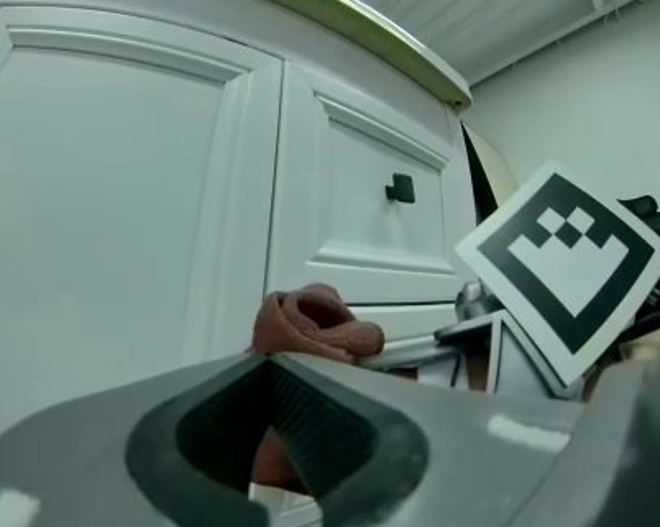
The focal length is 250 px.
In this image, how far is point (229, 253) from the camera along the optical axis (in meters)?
0.16

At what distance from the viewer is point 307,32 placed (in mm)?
212

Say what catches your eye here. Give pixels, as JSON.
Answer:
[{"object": "cloth", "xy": [309, 324]}]

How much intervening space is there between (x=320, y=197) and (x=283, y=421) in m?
0.16

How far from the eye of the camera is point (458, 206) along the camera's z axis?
354 millimetres

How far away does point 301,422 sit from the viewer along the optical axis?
9.2 cm

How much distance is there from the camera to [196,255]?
145mm

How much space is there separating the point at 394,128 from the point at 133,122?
26.8cm

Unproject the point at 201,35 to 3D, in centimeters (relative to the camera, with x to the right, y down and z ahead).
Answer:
(-10.0, -19.8, 13.9)

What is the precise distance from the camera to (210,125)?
0.499 ft

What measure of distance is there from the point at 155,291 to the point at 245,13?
278 millimetres

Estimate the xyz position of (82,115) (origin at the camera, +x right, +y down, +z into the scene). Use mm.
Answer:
(-163, -99, 94)

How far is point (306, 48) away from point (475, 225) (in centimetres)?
34.7

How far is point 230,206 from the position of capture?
0.16m

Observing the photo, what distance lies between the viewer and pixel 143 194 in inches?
4.93

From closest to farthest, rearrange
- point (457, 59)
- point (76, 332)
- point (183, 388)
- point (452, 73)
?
point (183, 388) → point (76, 332) → point (452, 73) → point (457, 59)

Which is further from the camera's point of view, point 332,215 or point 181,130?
point 332,215

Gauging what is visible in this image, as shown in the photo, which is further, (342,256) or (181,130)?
(342,256)
